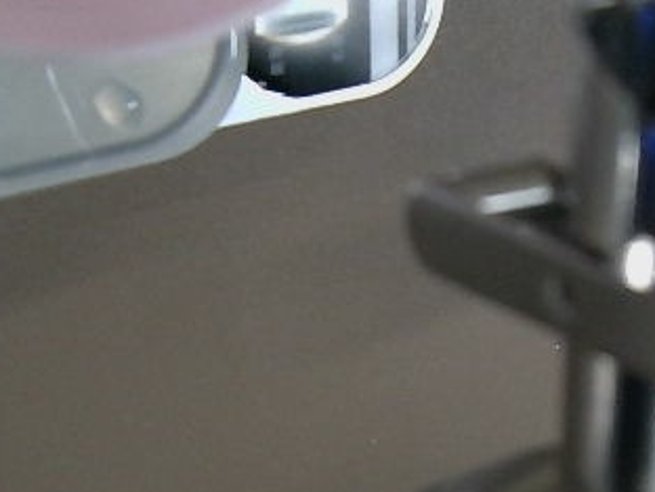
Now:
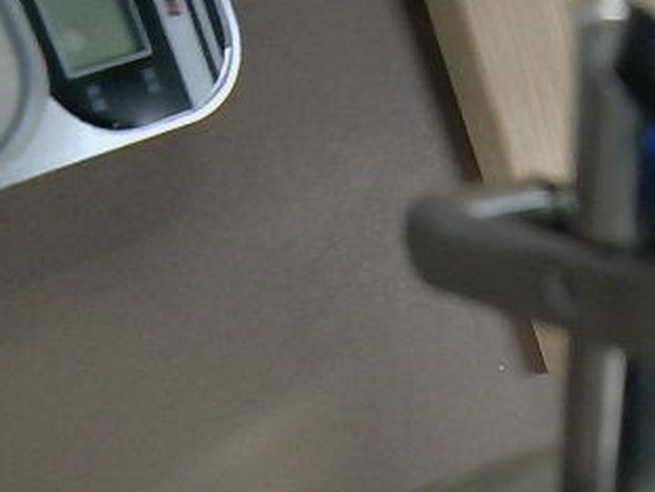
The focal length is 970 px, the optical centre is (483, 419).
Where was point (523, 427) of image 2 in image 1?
[554, 401]
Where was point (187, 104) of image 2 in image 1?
[367, 74]
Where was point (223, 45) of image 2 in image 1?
[422, 18]
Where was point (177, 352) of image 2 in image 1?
[264, 293]
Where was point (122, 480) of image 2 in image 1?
[175, 405]
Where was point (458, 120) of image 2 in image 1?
hidden
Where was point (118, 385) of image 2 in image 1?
[198, 318]
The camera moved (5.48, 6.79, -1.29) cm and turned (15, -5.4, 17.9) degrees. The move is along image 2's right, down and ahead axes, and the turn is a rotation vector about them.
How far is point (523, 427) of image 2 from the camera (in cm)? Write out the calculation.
Same point in image 1: (554, 401)
Lens distortion: small
With the camera's turn undone = (554, 401) rotated by (-15, 5.4, -17.9) degrees = (680, 620)
Disparity in y = 620 − 427 = 193 px
Pixels from centre = 620 − 419 = 201 px
Depth = (focal length × move down − pixels from centre × move ahead) ÷ disparity = (970 × 6.79 − 201 × (-1.29)) ÷ 193 = (6586.3 − (-259.29)) ÷ 193 = 6845.59 ÷ 193 = 35.5 cm
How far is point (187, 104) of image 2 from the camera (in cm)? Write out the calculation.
Same point in image 1: (367, 74)
Lens distortion: small
With the camera's turn undone = (367, 74) rotated by (-15, 5.4, -17.9) degrees = (405, 374)
Disparity in y = 374 − 104 = 270 px
Pixels from centre = 374 − 419 = -45 px
Depth = (focal length × move down − pixels from centre × move ahead) ÷ disparity = (970 × 6.79 − (-45) × (-1.29)) ÷ 270 = (6586.3 − 58.05) ÷ 270 = 6528.25 ÷ 270 = 24.2 cm
